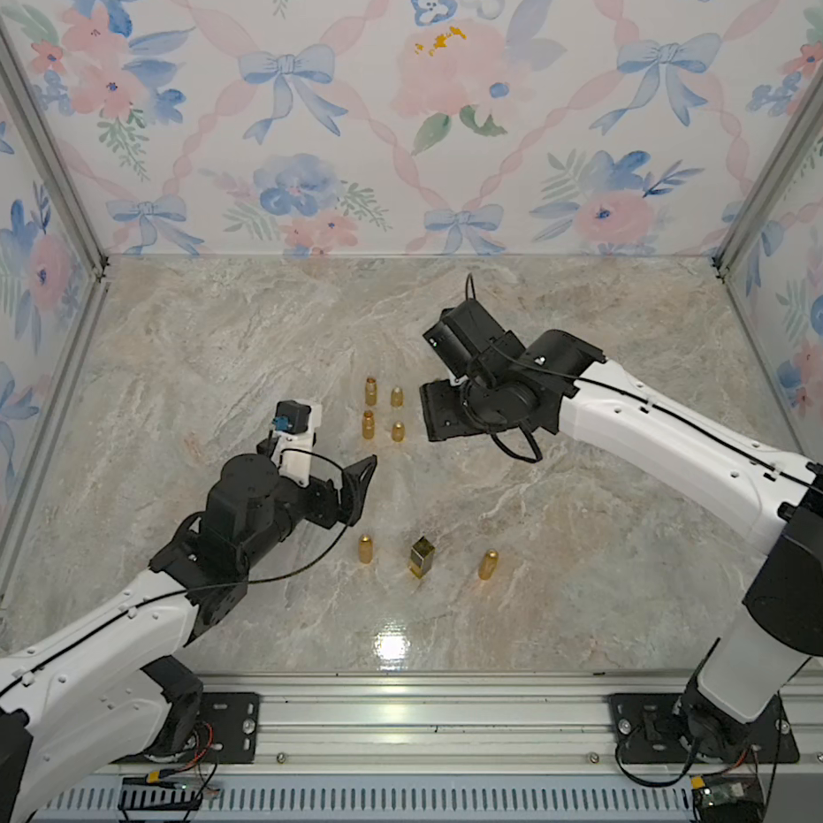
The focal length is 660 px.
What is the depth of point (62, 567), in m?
0.88
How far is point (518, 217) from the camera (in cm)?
120.9
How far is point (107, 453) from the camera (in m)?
0.98
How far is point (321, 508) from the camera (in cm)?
73.5
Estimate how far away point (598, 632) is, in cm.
82.8
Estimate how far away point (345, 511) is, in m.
0.75
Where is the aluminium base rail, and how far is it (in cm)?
(577, 742), 75.6 cm
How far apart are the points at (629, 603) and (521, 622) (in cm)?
14.5
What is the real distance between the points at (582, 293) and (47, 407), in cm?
94.1
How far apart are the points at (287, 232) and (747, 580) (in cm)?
90.0
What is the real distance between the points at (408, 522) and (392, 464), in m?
0.09
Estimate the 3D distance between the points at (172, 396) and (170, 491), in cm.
16.7
